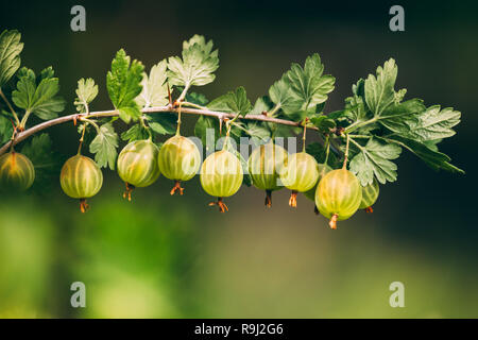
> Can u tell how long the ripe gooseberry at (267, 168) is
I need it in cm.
2.5 centimeters
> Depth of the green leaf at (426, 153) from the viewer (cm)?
24.7 centimeters
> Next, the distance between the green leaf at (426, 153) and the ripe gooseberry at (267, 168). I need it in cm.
6.1 centimeters
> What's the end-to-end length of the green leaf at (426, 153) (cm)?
3.4 centimeters
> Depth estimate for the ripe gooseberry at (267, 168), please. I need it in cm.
24.7 centimeters
